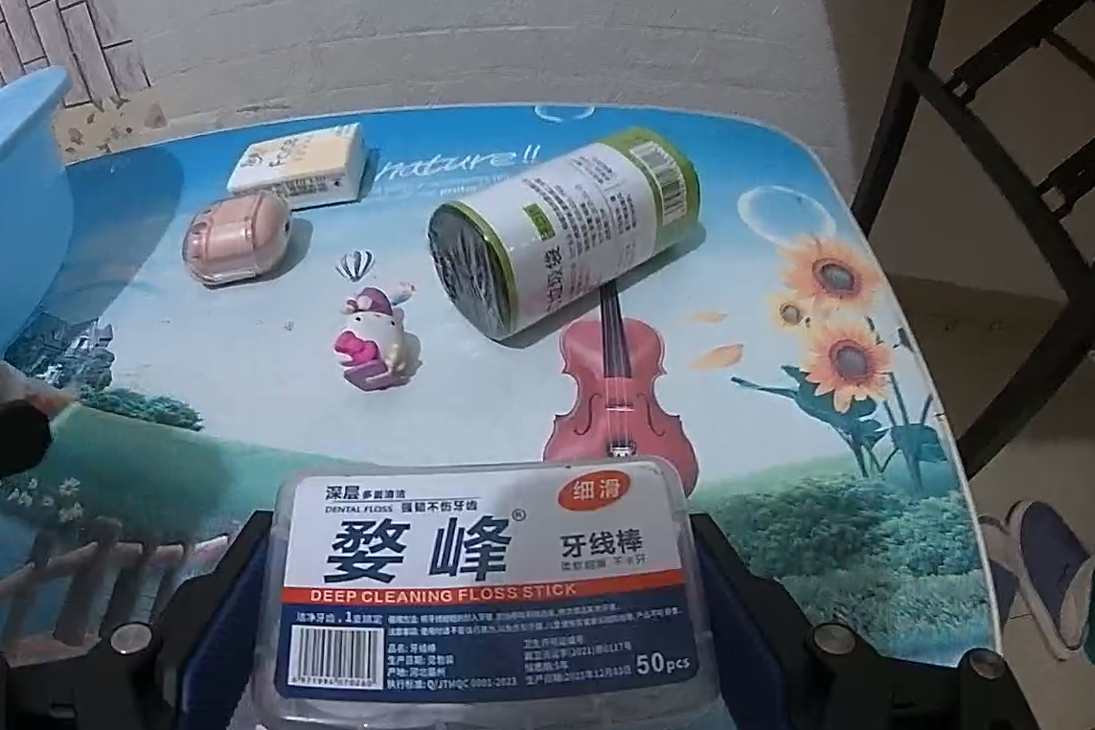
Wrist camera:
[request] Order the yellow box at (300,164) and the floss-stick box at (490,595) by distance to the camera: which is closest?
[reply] the floss-stick box
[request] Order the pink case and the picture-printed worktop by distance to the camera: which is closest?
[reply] the picture-printed worktop
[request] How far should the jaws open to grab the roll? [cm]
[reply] approximately 4.7 cm
